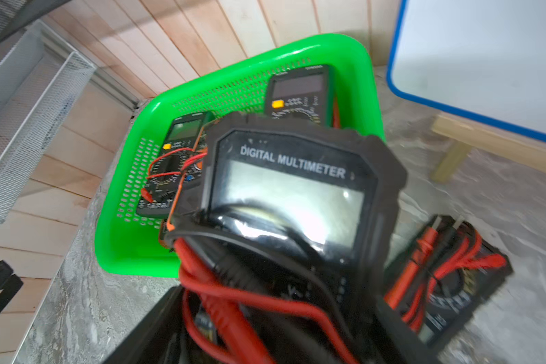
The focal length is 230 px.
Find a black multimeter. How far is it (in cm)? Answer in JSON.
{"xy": [299, 90], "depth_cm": 27.6}
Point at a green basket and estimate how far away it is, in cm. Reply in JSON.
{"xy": [228, 90], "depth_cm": 36.1}
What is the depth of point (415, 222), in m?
0.253
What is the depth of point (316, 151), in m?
0.080
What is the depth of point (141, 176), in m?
0.370
